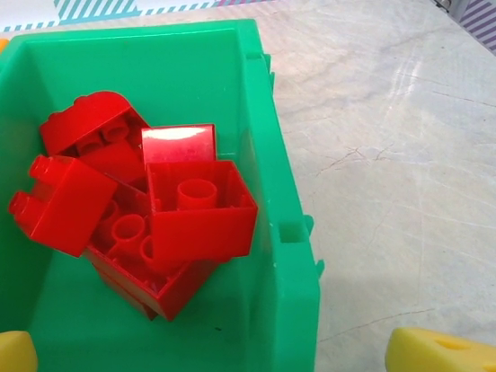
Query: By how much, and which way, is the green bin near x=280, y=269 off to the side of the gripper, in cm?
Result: right 1.7 centimetres
